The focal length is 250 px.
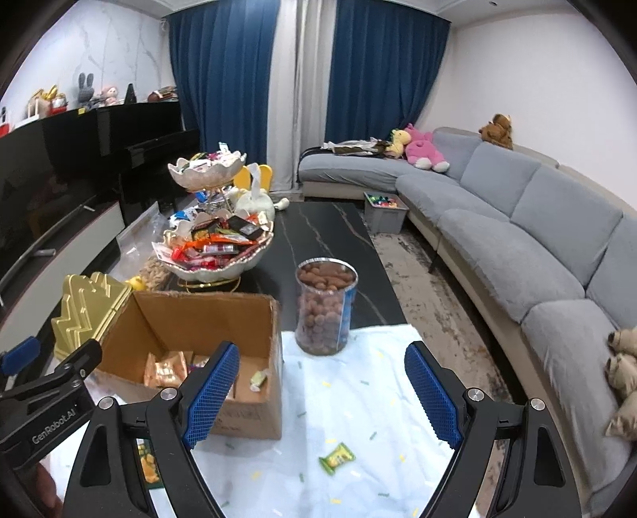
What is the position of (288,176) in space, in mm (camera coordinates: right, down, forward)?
(-348, -993, 2349)

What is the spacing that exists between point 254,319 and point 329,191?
5.365 feet

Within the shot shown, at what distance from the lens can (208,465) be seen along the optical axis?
0.235 m

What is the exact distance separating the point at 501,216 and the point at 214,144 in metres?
2.548

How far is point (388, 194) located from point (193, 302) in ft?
5.814

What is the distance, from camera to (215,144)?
206.5 cm

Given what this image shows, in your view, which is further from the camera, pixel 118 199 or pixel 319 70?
pixel 319 70

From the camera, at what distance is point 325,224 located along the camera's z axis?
0.847m

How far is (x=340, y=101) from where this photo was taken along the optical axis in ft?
6.610

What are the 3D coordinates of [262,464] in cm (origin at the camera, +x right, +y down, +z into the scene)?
(-8.0, 25.6, 25.2)

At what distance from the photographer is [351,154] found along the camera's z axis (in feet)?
6.067

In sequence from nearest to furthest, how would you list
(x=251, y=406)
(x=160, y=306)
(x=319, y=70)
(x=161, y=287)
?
(x=251, y=406) < (x=160, y=306) < (x=161, y=287) < (x=319, y=70)

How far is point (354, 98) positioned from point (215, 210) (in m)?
2.087

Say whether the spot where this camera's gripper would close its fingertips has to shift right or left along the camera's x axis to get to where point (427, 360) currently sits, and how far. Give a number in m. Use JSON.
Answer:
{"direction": "right", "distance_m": 0.044}

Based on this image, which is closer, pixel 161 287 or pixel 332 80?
pixel 161 287

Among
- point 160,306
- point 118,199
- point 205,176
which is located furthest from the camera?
point 118,199

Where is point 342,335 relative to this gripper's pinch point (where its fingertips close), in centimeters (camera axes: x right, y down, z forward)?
(3.2, 6.5, 27.0)

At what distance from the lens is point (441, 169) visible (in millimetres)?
1825

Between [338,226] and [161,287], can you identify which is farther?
[338,226]

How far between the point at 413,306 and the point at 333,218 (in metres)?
0.572

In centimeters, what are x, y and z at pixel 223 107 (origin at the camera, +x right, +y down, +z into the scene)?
(-96.8, -163.0, 185.0)

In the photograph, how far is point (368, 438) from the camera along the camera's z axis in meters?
0.292

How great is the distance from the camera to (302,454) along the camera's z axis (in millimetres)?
270

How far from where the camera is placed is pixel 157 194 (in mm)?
1633

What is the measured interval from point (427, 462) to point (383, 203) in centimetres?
163.8

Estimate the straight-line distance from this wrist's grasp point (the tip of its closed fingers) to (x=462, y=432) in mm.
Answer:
86

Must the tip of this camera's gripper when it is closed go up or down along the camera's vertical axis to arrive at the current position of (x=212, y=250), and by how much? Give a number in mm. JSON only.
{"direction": "up", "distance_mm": 84}
